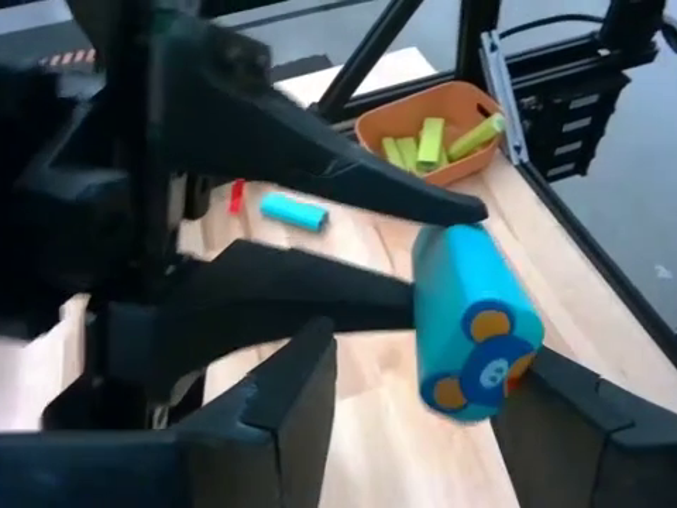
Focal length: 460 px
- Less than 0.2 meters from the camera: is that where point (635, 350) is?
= no
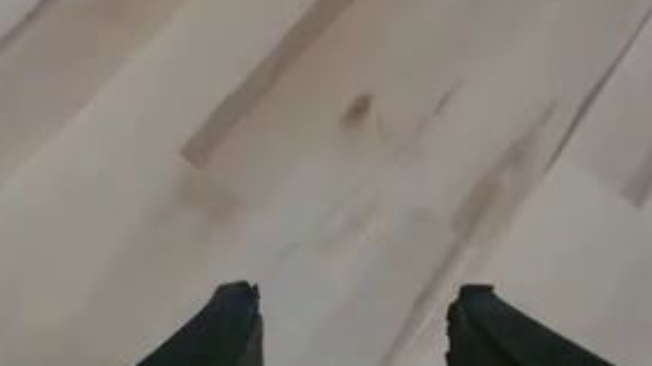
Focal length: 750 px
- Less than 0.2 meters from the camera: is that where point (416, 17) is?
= no
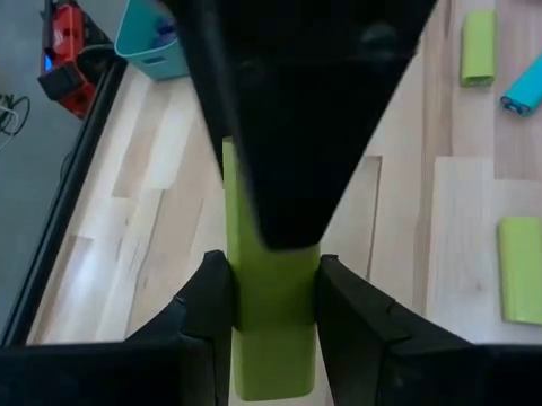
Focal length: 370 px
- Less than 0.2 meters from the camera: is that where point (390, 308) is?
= yes
